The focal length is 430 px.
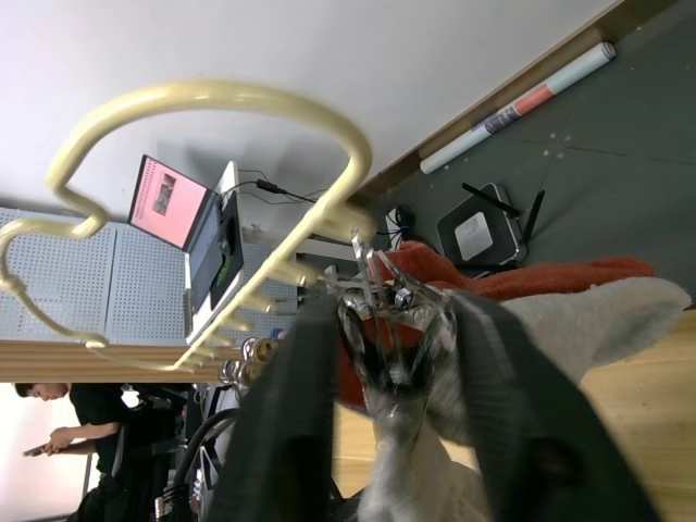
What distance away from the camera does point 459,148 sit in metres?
1.309

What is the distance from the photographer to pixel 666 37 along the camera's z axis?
918mm

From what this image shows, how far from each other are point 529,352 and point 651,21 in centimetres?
120.8

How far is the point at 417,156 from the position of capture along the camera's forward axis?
1.414 meters

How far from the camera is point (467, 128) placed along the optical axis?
4.208 feet

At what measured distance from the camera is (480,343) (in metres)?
0.082

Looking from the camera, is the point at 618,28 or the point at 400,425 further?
the point at 618,28

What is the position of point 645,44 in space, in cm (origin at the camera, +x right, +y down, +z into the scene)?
(67.0, -48.3, 94.8)

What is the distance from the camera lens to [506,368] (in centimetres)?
7.3

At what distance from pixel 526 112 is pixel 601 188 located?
316mm

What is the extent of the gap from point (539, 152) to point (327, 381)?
46.86 inches

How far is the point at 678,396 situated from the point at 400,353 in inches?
10.91

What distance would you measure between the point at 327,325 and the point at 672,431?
0.305m

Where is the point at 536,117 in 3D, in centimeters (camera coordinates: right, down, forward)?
(50.8, -37.8, 113.8)

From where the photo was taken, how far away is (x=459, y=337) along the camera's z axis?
9.0cm

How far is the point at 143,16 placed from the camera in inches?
35.40

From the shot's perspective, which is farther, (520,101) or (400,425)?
(520,101)

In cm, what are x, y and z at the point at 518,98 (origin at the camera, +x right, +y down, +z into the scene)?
(46.3, -43.5, 114.9)

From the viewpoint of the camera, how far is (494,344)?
7.8 cm

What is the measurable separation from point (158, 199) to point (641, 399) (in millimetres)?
1379
